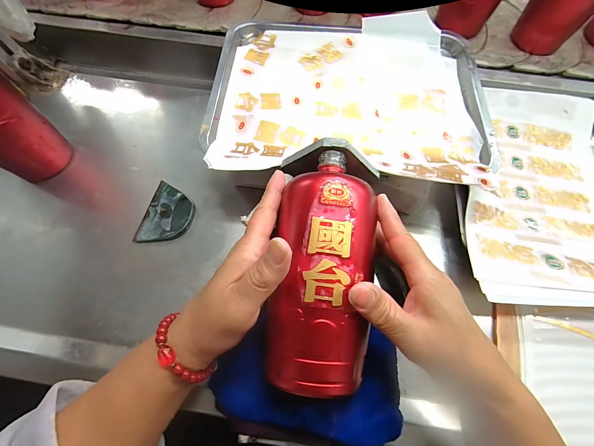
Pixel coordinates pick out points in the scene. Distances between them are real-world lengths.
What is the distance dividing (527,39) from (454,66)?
0.164 meters

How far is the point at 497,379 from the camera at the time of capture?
0.182 metres

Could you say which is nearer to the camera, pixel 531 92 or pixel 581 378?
pixel 581 378

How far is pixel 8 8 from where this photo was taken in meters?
0.298

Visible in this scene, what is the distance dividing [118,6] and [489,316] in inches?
28.74

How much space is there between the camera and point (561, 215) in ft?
1.219

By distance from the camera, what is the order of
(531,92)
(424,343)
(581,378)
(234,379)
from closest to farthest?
1. (424,343)
2. (234,379)
3. (581,378)
4. (531,92)

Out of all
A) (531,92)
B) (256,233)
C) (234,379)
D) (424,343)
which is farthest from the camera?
(531,92)

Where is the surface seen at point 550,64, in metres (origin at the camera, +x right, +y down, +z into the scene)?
(0.402, -0.251, 0.457)

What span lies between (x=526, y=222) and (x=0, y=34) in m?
0.754

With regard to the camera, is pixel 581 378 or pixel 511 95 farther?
pixel 511 95

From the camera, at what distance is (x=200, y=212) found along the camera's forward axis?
370mm

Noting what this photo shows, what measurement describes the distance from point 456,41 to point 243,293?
0.457m

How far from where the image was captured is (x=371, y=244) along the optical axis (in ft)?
0.758

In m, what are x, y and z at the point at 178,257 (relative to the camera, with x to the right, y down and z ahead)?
(-0.145, 0.042, 0.354)

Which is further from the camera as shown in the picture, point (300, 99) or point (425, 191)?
point (300, 99)

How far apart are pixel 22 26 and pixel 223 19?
27.5 centimetres

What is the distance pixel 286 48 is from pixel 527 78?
1.191 feet

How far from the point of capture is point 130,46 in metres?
0.446

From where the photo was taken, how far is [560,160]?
411 mm

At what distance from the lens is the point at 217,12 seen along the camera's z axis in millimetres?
495

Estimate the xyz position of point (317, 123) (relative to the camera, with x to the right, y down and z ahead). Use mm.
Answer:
(26, -126, 366)

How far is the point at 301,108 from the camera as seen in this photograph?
1.246ft
